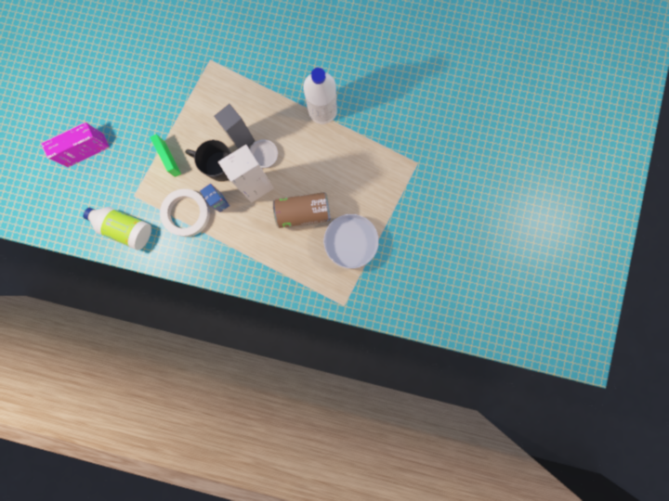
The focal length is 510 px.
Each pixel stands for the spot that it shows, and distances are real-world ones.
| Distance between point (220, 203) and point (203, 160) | 4.8 inches |
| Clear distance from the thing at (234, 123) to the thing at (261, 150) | 0.3 inches |
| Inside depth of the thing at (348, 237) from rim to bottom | 0.8 inches |
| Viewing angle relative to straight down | 6° |
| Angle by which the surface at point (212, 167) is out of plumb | 89° |
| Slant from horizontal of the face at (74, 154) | 90° |
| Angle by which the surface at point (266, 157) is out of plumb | 90° |
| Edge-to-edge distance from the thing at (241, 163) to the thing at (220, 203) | 1.8 inches |
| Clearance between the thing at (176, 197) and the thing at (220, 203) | 0.4 inches |
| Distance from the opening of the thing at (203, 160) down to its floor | 2.9 inches |
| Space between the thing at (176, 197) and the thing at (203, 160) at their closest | 1.8 inches |
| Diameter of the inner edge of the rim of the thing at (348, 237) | 4.7 inches |
